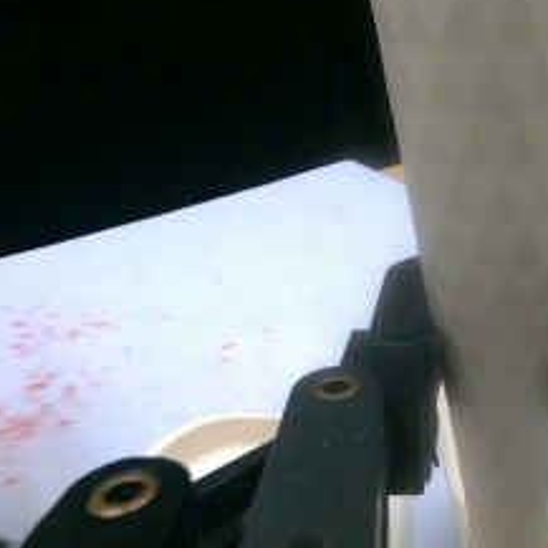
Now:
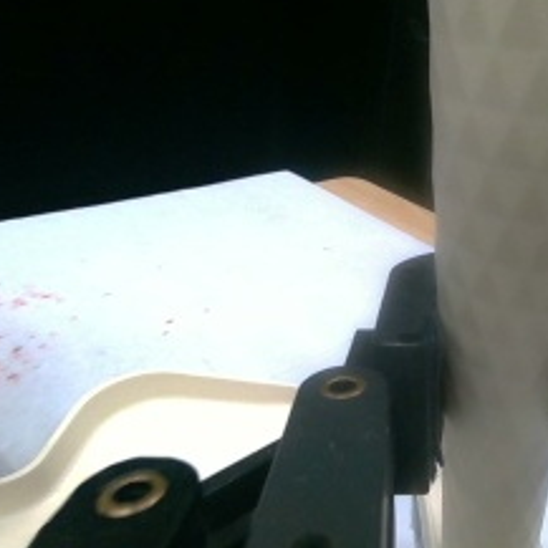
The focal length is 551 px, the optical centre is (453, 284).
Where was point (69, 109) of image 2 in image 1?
[142, 116]
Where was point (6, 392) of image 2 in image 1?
[55, 443]
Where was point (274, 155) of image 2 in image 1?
[340, 144]
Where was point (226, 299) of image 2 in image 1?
[287, 315]
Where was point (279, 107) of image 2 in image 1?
[342, 92]
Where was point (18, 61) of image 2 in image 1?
[92, 74]
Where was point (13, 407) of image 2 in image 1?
[62, 461]
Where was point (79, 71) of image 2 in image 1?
[148, 77]
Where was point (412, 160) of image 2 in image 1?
hidden
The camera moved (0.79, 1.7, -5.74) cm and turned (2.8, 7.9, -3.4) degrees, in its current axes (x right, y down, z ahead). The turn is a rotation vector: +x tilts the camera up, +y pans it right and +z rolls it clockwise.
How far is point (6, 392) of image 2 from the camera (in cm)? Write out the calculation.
Same point in image 1: (55, 443)
Lens distortion: too large to triangulate
Depth by eye ≈ 27.4 cm
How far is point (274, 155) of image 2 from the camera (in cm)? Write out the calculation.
Same point in image 1: (340, 144)
Lens distortion: small
With the camera's turn undone = (340, 144) rotated by (-2.8, -7.9, 3.4) degrees = (268, 159)
Parallax in x = 268 − 274 = -6 px, too small to triangulate
Depth by eye ≈ 148.9 cm
